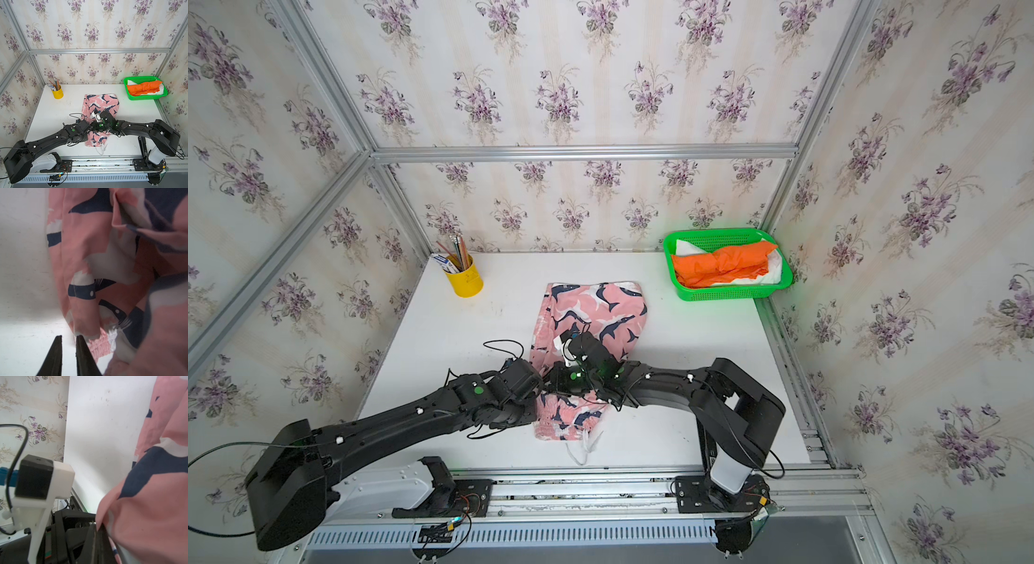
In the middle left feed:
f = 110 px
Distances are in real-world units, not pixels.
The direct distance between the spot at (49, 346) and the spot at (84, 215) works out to 148 millimeters.
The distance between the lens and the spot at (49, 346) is 128 millimeters.
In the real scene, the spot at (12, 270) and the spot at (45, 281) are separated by 36 millimeters, point to point.
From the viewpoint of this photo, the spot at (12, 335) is 107 millimeters away.
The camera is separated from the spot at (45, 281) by 110 millimeters.
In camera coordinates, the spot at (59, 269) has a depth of 106 millimeters.
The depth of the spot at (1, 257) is 88 millimeters.
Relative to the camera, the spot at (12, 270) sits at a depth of 94 millimeters.
